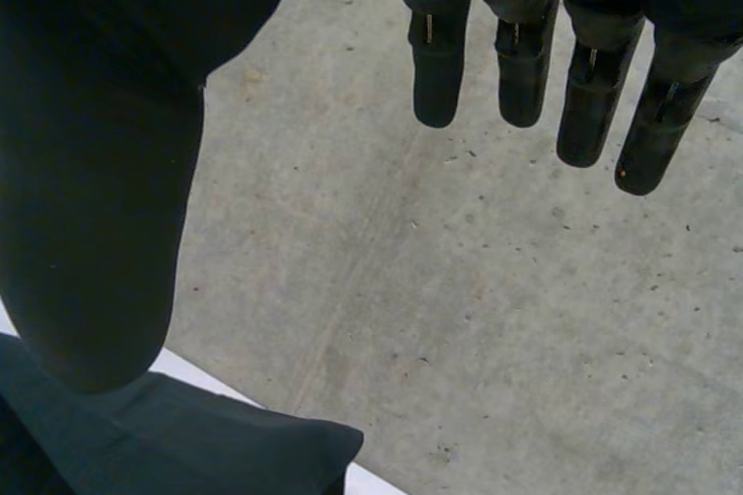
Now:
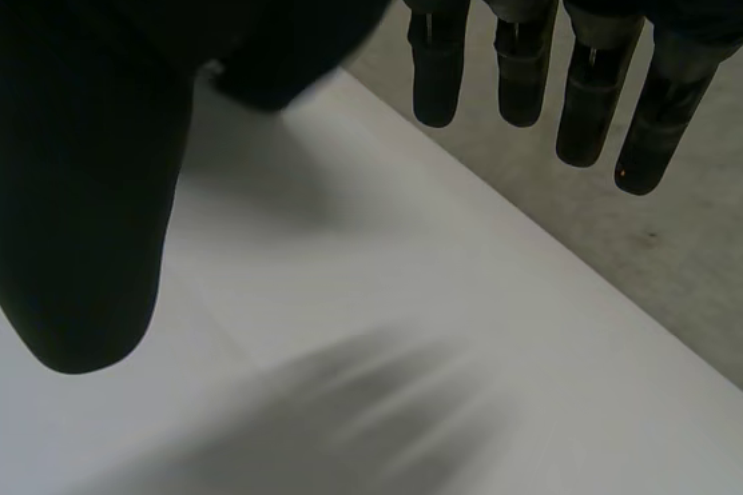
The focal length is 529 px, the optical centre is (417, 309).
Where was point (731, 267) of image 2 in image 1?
[520, 470]
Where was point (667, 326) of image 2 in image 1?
out of view
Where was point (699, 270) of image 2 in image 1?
[494, 476]
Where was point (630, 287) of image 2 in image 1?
out of view
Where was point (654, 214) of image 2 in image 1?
[443, 430]
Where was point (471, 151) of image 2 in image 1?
[264, 390]
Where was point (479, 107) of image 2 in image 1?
[264, 348]
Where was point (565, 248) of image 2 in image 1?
[372, 475]
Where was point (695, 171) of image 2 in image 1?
[468, 388]
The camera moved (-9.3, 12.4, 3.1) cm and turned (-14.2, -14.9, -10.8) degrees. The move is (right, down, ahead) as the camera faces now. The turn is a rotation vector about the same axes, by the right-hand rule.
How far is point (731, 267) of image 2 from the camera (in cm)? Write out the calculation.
Same point in image 1: (520, 470)
Lens distortion: small
With the camera's turn undone = (520, 470) rotated by (14.2, 14.9, 10.8) degrees = (643, 371)
Shift in y = 371 - 267 = 104 px
Pixels from centre = 371 - 309 = 62 px
Depth = (focal length × move down - pixels from centre × move ahead) / shift = (529 × 12.4 - 62 × 3.1) / 104 = (6559.6 - 192.2) / 104 = 6367.4 / 104 = 61.2 cm
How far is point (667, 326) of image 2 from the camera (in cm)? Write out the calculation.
Same point in image 1: out of view, so can't triangulate
Estimated depth ≈ 64.9 cm
